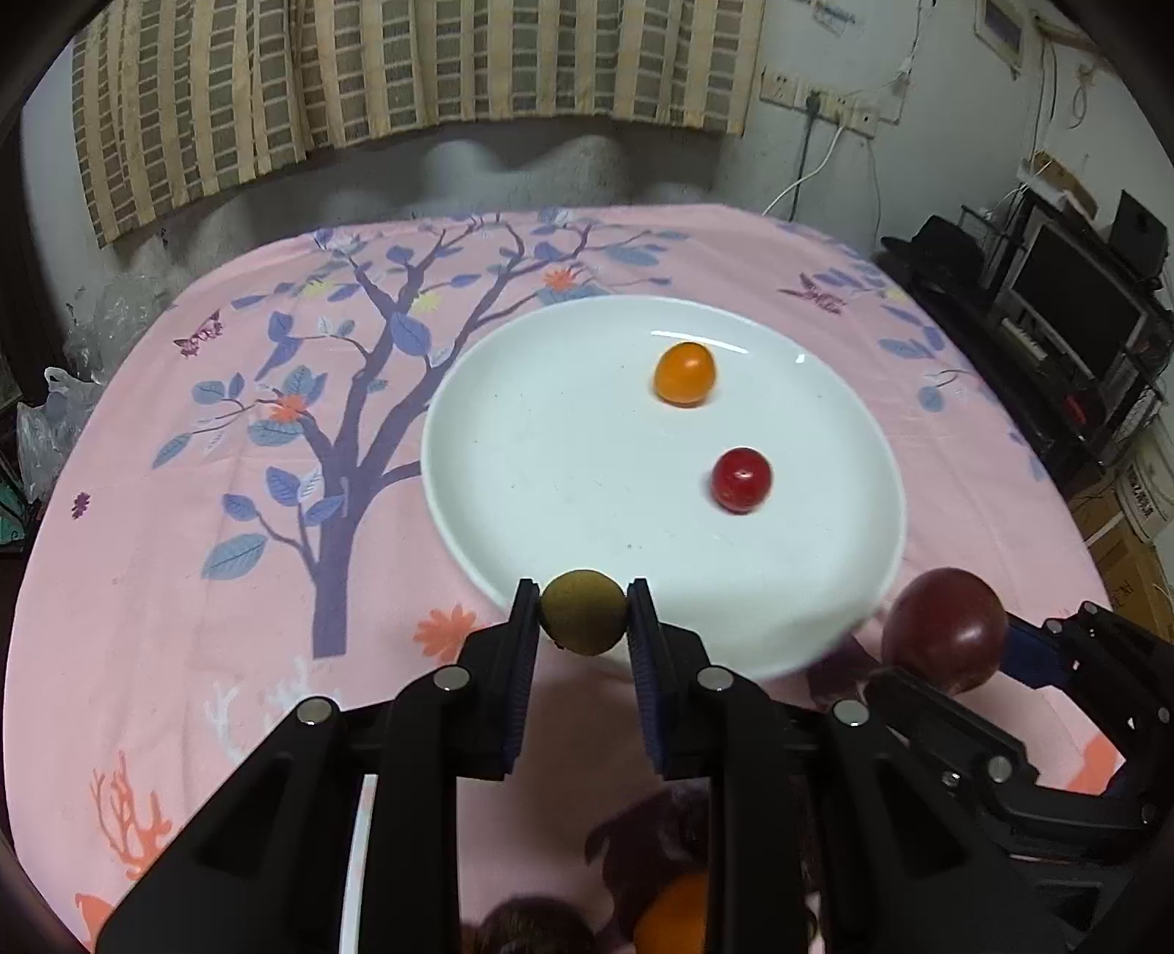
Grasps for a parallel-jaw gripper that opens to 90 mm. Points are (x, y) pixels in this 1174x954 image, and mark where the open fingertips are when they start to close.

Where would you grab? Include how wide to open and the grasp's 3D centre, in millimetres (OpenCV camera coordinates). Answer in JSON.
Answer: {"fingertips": [[672, 461], [798, 518]], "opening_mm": 74, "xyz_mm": [80, 3, 224]}

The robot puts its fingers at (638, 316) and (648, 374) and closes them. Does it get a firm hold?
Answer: No

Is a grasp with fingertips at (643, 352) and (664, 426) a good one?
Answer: No

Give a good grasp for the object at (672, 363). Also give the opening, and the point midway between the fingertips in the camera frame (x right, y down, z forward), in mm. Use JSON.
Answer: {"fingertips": [[632, 382], [721, 374]], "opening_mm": 62, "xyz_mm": [61, -66, 273]}

